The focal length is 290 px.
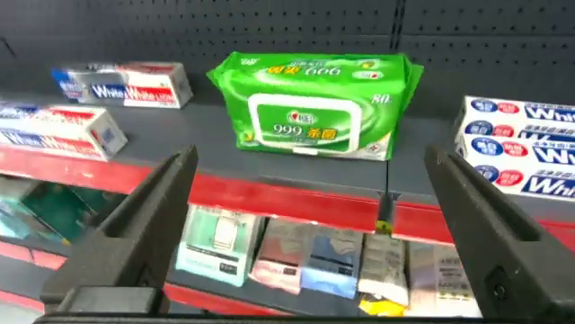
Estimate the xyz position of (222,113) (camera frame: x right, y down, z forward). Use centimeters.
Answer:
(-10.2, -7.3, 44.8)

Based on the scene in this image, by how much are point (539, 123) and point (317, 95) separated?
233 mm

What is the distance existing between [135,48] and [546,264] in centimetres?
74.8

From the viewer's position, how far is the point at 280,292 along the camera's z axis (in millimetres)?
671

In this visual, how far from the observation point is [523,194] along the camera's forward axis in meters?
0.295

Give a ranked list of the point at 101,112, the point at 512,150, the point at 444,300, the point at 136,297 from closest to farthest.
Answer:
the point at 136,297 → the point at 512,150 → the point at 101,112 → the point at 444,300

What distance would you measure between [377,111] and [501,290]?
0.752ft

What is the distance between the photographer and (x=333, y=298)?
662 millimetres

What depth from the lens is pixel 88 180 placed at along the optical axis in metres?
0.403

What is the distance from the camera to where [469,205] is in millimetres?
93

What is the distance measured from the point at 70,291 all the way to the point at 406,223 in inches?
11.75

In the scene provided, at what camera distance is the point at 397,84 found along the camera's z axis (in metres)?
0.273

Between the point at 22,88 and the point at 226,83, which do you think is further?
the point at 22,88

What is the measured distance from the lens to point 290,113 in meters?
0.305

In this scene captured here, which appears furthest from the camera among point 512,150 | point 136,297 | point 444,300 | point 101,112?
point 444,300

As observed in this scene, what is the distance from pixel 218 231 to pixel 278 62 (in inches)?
19.93

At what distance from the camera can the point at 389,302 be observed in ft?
2.103

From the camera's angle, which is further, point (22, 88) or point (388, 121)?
point (22, 88)

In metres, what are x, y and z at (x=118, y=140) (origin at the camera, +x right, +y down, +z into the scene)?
(-0.232, -0.029, 0.396)

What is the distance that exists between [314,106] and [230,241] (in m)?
0.504

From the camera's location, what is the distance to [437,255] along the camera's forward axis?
0.661 m

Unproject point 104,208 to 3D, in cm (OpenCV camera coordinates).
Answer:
(-54.6, 13.6, 86.5)

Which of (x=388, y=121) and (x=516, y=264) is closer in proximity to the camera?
(x=516, y=264)
